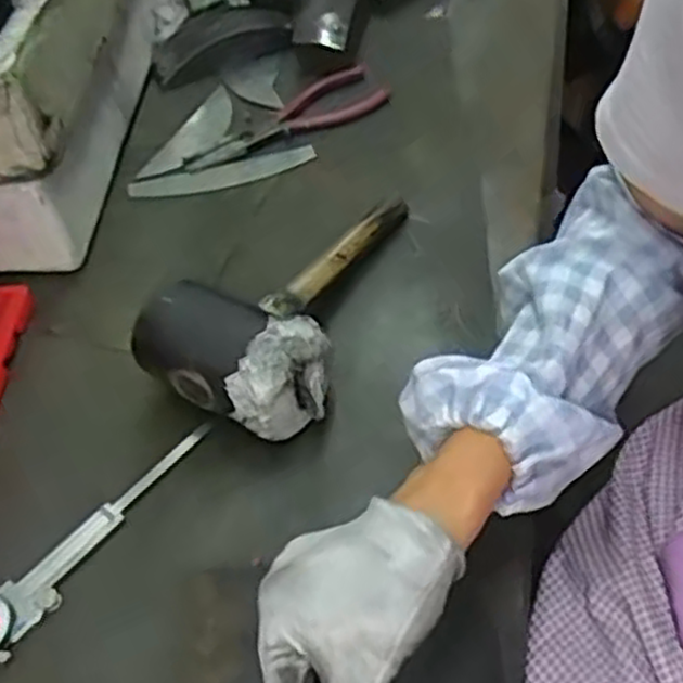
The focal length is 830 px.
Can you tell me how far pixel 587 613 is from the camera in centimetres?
49.9

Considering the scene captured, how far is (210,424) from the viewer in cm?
55.1

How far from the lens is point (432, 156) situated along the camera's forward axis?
0.714 meters

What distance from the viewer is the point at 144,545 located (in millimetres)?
502

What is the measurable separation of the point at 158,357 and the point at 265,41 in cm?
43.8

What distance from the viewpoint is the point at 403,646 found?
1.128 feet

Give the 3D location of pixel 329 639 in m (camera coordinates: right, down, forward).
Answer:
(-0.005, 0.122, 0.345)

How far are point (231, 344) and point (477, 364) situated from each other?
0.175 meters

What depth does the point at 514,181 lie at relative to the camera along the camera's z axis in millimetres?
695

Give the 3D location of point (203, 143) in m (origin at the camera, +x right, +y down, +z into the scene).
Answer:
(-0.123, -0.178, 0.747)

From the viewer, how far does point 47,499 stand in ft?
1.711

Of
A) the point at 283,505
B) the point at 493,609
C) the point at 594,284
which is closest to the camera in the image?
the point at 594,284

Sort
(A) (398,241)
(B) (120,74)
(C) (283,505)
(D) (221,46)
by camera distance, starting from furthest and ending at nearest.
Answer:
1. (D) (221,46)
2. (B) (120,74)
3. (A) (398,241)
4. (C) (283,505)

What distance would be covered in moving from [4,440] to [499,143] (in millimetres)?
463

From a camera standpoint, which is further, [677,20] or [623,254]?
[623,254]

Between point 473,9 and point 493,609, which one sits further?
point 473,9

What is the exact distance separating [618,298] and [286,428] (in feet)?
0.716

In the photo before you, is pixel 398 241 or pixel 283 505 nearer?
pixel 283 505

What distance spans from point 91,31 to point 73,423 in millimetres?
307

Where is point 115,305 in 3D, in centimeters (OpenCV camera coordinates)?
(-17.0, -2.8, 63.9)

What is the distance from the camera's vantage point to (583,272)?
0.421m

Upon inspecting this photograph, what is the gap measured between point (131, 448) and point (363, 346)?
0.553ft

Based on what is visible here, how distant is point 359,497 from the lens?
21.08 inches
